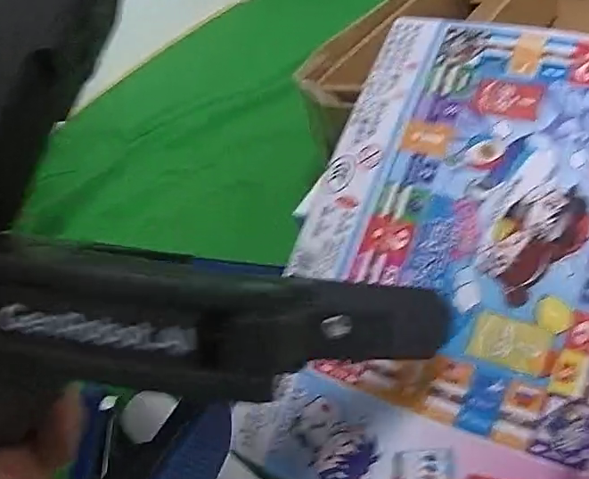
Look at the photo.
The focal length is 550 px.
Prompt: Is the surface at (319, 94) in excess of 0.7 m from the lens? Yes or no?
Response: no

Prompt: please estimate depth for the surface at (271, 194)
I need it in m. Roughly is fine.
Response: ~0.41 m

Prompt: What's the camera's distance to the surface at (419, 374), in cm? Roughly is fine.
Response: ~17 cm

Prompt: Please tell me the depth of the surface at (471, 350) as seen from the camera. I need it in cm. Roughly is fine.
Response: ~16 cm

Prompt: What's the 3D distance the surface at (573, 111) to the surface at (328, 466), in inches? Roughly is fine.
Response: ~6 in

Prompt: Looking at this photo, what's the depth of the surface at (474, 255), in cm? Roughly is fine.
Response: ~17 cm

